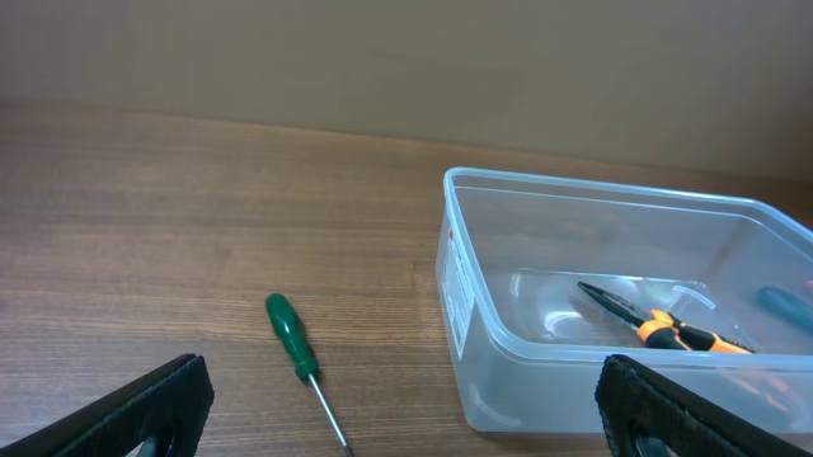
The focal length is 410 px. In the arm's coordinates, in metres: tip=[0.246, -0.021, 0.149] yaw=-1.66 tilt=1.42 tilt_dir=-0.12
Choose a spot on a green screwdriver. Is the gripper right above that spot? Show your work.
Green screwdriver: pixel (286, 324)
Where the gripper would land: below the image
Gap right in the image: about -0.061 m
Gap up in the image: about 0.136 m
Image right, in the arm's axes = (cos(yaw), sin(yaw)) = (cos(-1.66), sin(-1.66)) = (-0.089, -0.996)
Image up, in the arm's axes = (-sin(yaw), cos(yaw)) = (0.996, -0.089)
Move = gap right * image right + gap up * image up = -0.061 * (-0.089, -0.996) + 0.136 * (0.996, -0.089) = (0.141, 0.049) m
New position = tip + move = (0.246, -0.021) + (0.141, 0.049) = (0.387, 0.028) m
Distance to move = sqrt(0.141^2 + 0.049^2) = 0.149 m
Lined up (within 0.02 m)? 0.149 >= 0.02, so no
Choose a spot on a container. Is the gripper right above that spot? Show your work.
Container: pixel (681, 249)
Where the gripper would land: below the image
Gap right in the image: about 0.290 m
Gap up in the image: about 0.258 m
Image right, in the arm's axes = (cos(yaw), sin(yaw)) = (cos(-1.66), sin(-1.66)) = (-0.089, -0.996)
Image up, in the arm's axes = (-sin(yaw), cos(yaw)) = (0.996, -0.089)
Move = gap right * image right + gap up * image up = 0.290 * (-0.089, -0.996) + 0.258 * (0.996, -0.089) = (0.231, -0.312) m
New position = tip + move = (0.246, -0.021) + (0.231, -0.312) = (0.477, -0.333) m
Distance to move = sqrt(0.231^2 + (-0.312)^2) = 0.388 m
Lined up (within 0.02 m)? 0.388 >= 0.02, so no
